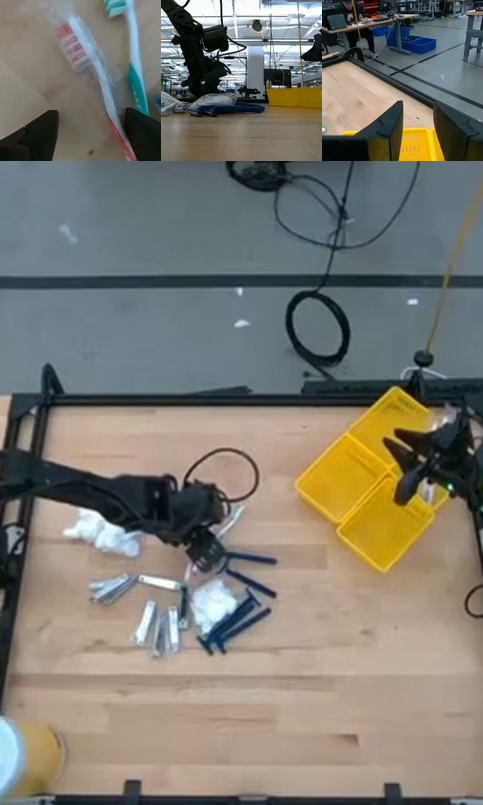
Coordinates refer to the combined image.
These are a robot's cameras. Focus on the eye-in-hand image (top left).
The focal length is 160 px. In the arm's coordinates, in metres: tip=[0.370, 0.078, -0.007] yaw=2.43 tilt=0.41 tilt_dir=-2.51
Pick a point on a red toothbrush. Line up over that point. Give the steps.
Red toothbrush: at (102, 78)
Going straight down, the gripper lands at: (90, 112)
Offset right in the picture ≈ 0.007 m
Offset up in the picture ≈ 0.023 m
Picture right, in the arm's axes = (cos(yaw), sin(yaw)) = (cos(2.43), sin(2.43)) = (-0.757, 0.653)
Picture up, in the arm's axes = (-sin(yaw), cos(yaw)) = (-0.653, -0.757)
Move = offset right × picture right + offset up × picture up = 0.007 × (-0.757, 0.653) + 0.023 × (-0.653, -0.757) = (-0.020, -0.013) m
New position = tip + move = (0.370, 0.078) + (-0.020, -0.013) = (0.350, 0.065) m
Length of the move = √((-0.020)² + (-0.013)²) = 0.024 m
Lined up before moving (within 0.02 m)? 0.024 ≥ 0.02, so no
